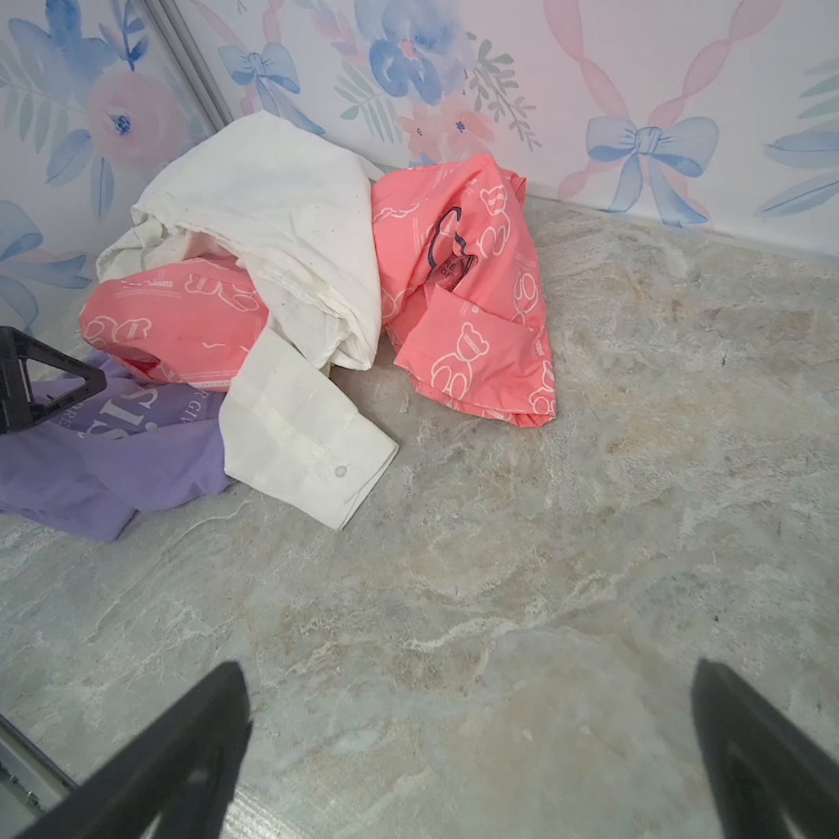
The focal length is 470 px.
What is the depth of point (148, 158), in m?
0.726
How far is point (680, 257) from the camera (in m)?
0.542
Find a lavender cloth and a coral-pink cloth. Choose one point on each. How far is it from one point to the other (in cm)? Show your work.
Lavender cloth: pixel (126, 456), depth ~ 42.9 cm
Coral-pink cloth: pixel (177, 321), depth ~ 44.0 cm
Offset in the image plane ~ 12.3 cm
Depth offset = 44.0 - 42.9 = 1.1 cm
Total distance = sqrt(offset in the image plane**2 + depth offset**2) = sqrt(12.3**2 + 1.1**2) = 12.3 cm
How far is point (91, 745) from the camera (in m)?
0.373
